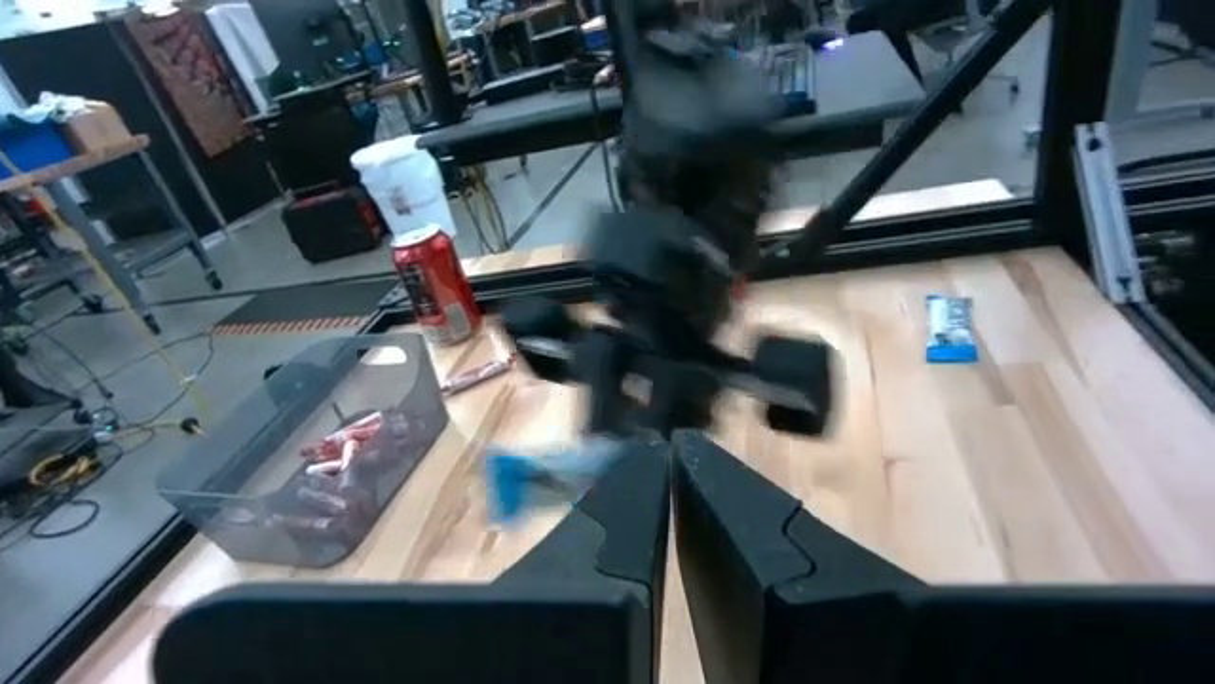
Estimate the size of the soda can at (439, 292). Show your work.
True size ≈ 12.7 cm
Opposite edges: (413, 230), (459, 340)
Apparent size = √((459 - 413)² + (340 - 230)²) = 119 px
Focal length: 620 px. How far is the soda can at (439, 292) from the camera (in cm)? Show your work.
Distance from the camera = focal length × true size / apparent size = 620 × 12.7 / 119 = 66.2 cm
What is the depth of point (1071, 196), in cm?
52.7
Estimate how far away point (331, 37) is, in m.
4.105
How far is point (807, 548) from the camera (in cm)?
6.4
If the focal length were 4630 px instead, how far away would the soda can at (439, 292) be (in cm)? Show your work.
Distance from the camera = focal length × true size / apparent size = 4630 × 12.7 / 119 = 494.1 cm
